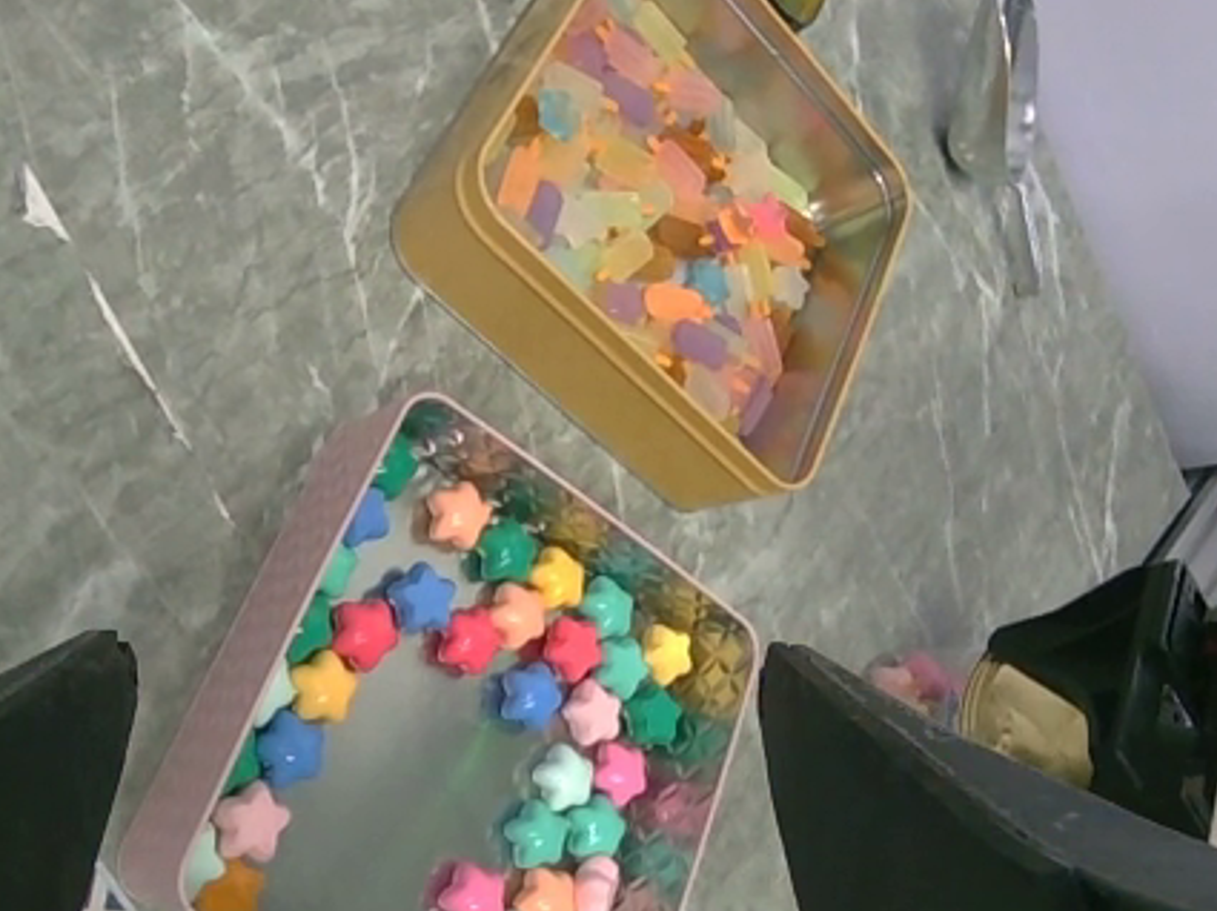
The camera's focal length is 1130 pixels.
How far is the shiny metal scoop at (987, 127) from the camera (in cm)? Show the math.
Real size ≈ 4.9 cm
Edges: (948, 128), (1034, 127)
Size in pixels = √((1034 − 948)² + (128 − 127)²) = 86 px
Distance from the camera = focal length × real size / size in pixels = 1130 × 4.9 / 86 = 64.4 cm
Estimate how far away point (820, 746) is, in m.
0.124
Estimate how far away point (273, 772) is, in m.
0.341
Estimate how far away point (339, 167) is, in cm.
40.1
